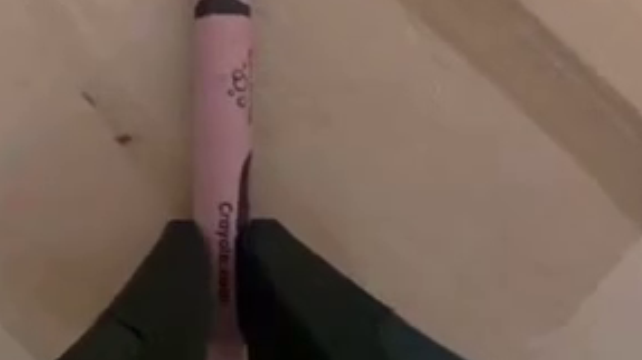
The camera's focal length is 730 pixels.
### I need the actual distance from pixel (x=428, y=103) to the pink crayon @ (x=222, y=101), not the on-screen one. Report lengths in centimetres. Answer in JSON.
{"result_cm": 3.0}

### Estimate depth: the pink crayon @ (x=222, y=101). Report lengths in centimetres. Answer in JSON.
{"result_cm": 10.0}

### how far away is pixel (x=19, y=249) from pixel (x=576, y=30)
Report lengths in centimetres. Answer in JSON.
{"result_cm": 8.7}

### What's the z-distance of pixel (x=329, y=7) from the camera (centimetres)? Answer in JSON.
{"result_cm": 10.7}

### How far does pixel (x=428, y=103) lie from the point of view of this shot (centimetres)? Answer in JSON.
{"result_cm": 11.0}

### Say the depth of pixel (x=345, y=226). Report lengths in centimetres. Answer in JSON.
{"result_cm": 10.9}

### What's the distance to pixel (x=576, y=30) from the camera position (centimetres)? Answer in JSON.
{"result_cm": 11.3}

### Would pixel (x=19, y=249) be more than 6.2 centimeters from the camera in this shot? Answer in JSON.
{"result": true}

